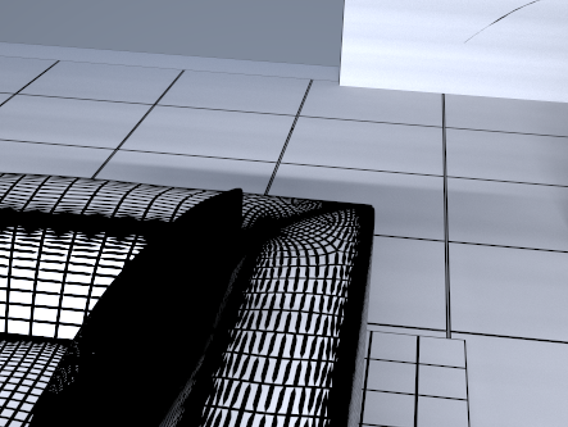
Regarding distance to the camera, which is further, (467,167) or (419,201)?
(467,167)

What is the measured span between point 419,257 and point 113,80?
85.8 inches

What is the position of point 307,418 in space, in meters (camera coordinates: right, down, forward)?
(0.03, 0.27, 1.50)

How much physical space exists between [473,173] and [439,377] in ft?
4.98

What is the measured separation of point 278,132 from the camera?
445 centimetres

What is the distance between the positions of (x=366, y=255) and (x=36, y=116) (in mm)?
2781

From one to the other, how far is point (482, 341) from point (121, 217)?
1.17 m

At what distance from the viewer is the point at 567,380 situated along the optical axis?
273 centimetres

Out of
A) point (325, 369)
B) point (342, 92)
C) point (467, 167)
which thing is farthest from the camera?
point (342, 92)

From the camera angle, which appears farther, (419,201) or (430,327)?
(419,201)

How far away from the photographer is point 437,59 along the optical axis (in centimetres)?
504

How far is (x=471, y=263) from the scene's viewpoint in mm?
3346

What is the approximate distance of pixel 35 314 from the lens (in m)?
2.18

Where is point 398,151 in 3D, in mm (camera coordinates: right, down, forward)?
(434, -234, 4288)

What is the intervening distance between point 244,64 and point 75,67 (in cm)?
80

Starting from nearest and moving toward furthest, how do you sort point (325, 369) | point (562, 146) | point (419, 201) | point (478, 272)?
point (325, 369) → point (478, 272) → point (419, 201) → point (562, 146)

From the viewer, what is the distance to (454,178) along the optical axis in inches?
159

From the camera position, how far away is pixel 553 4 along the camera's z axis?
4.89 m

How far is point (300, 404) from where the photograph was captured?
1534 millimetres

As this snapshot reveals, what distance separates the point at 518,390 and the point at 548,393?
7 cm

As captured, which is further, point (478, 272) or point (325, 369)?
point (478, 272)

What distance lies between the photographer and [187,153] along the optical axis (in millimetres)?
4167

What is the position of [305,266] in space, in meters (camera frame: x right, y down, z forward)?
(0.04, 0.09, 1.94)
